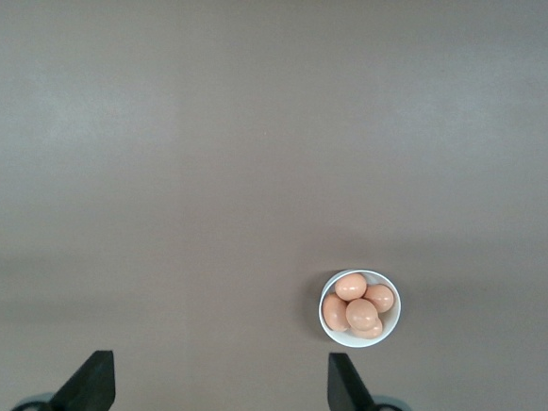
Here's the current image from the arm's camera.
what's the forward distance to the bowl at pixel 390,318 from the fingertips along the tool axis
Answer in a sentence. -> It's 353 millimetres.
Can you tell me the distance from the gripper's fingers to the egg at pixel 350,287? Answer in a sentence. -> Distance is 383 millimetres.
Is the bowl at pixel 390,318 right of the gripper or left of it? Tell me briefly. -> From what I can see, right.
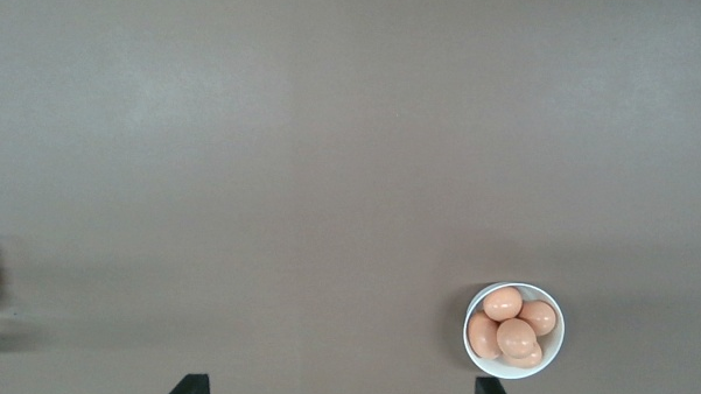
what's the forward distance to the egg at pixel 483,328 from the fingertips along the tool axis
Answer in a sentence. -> It's 351 millimetres.
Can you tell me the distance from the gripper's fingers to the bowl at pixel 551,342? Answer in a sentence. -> Distance is 434 millimetres.
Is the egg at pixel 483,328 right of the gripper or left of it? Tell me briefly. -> From what I can see, right.
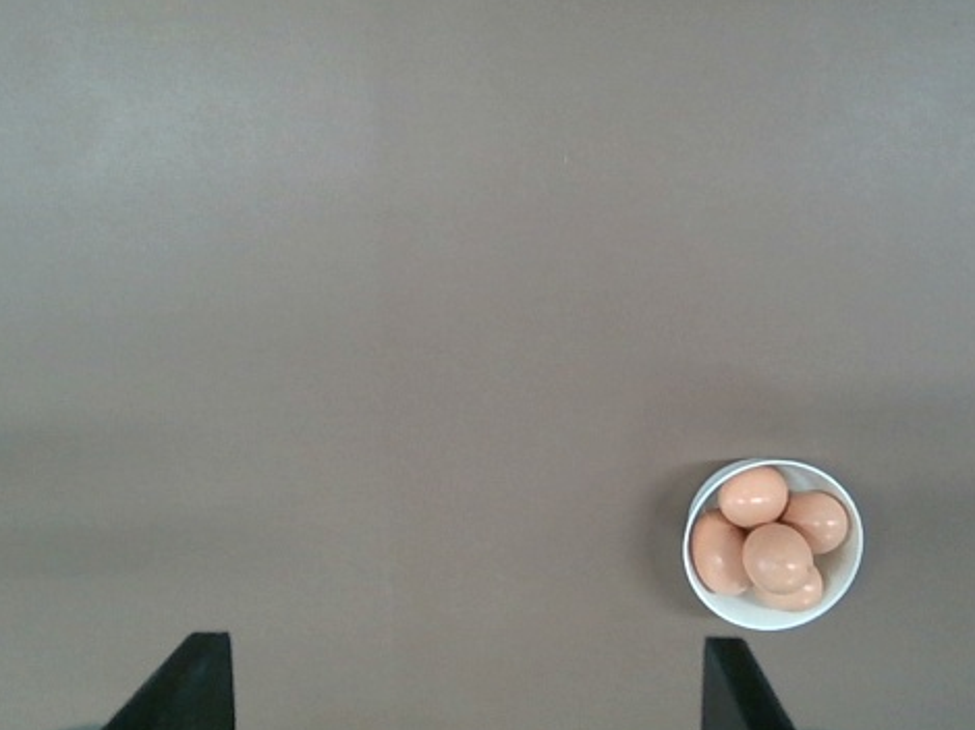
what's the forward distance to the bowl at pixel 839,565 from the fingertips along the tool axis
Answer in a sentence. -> It's 353 millimetres.
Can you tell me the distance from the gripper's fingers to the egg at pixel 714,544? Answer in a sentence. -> Distance is 390 millimetres.
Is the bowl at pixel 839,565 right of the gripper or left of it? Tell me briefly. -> From what I can see, right.
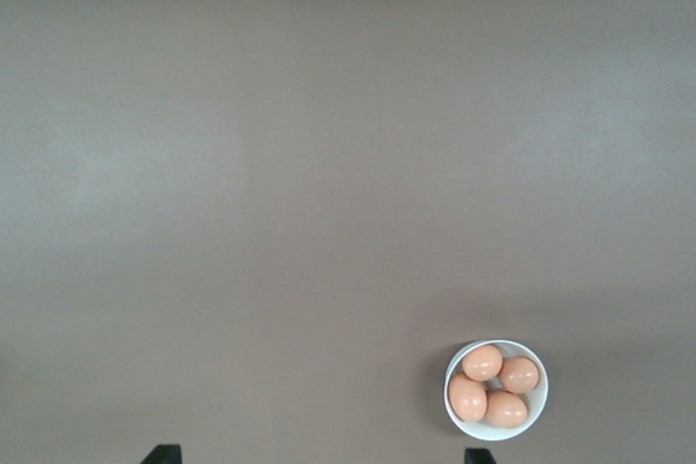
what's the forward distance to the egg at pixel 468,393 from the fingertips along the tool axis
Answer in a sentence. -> It's 357 millimetres.
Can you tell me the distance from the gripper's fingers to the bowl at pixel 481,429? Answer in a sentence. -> Distance is 424 millimetres.
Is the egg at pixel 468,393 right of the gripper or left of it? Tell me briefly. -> From what I can see, right.
